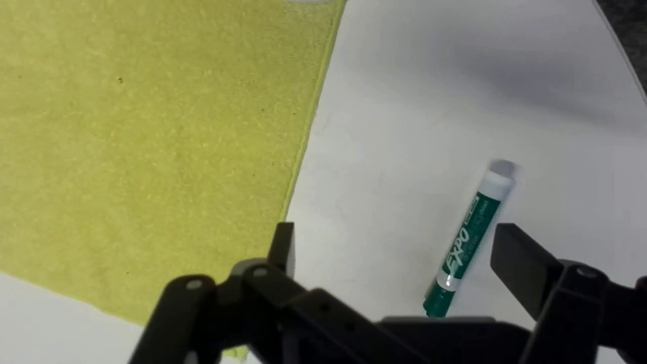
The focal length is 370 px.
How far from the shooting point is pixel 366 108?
0.273 metres

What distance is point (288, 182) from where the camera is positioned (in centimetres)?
29.7

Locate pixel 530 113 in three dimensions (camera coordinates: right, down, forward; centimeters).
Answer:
(13.9, -4.8, 25.1)

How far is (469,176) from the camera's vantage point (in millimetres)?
270

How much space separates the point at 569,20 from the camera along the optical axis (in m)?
0.234

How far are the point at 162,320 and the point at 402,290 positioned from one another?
0.793ft

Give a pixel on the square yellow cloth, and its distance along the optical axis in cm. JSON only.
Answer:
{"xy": [151, 141], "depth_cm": 31.4}

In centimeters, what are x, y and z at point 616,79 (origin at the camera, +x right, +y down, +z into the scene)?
(18.5, -6.7, 23.6)

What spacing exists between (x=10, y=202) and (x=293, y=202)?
0.287 m

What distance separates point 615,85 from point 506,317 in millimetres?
181

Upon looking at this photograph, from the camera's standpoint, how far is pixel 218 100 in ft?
0.962

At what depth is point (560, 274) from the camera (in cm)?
12.0

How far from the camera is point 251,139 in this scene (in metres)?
0.295

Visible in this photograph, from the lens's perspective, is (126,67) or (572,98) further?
(126,67)

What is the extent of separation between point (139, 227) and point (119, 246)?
32 millimetres

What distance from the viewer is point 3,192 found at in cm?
36.1

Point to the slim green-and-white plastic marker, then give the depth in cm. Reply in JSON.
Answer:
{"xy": [467, 238], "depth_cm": 27.3}

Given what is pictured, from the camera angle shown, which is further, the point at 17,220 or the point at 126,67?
the point at 17,220
